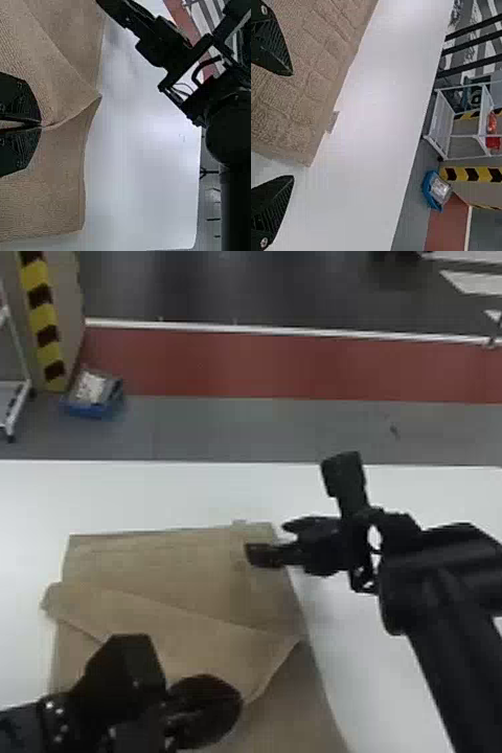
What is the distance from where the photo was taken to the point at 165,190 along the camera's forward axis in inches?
20.40

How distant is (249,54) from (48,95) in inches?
345.72

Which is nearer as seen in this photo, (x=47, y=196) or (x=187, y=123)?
(x=47, y=196)

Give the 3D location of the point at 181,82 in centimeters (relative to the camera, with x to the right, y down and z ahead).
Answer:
(16.1, -12.6, 66.2)

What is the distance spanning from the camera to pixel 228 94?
289 mm

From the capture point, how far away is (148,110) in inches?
19.15

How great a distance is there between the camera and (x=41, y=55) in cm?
25.4

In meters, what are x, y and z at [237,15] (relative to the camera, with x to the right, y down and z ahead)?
(0.138, -0.136, 0.281)

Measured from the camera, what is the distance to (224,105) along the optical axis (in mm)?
285

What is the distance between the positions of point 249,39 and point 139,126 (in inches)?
347.54

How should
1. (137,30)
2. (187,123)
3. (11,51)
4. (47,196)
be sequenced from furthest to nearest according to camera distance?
(187,123) → (137,30) → (47,196) → (11,51)

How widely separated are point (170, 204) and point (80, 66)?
1.237ft

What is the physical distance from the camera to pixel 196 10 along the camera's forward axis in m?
3.783

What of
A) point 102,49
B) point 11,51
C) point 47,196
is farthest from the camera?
point 102,49

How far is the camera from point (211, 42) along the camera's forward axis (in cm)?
30.6

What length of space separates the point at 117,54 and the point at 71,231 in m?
0.299

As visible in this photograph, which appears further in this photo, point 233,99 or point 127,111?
point 127,111

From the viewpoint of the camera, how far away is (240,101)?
0.877 feet

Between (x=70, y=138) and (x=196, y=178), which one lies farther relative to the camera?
(x=196, y=178)

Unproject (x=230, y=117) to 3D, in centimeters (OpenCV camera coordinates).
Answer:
(11.8, -0.9, 25.8)

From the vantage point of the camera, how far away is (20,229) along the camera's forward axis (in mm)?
232

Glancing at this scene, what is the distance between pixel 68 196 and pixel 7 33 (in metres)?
0.200

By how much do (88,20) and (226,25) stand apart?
200 mm
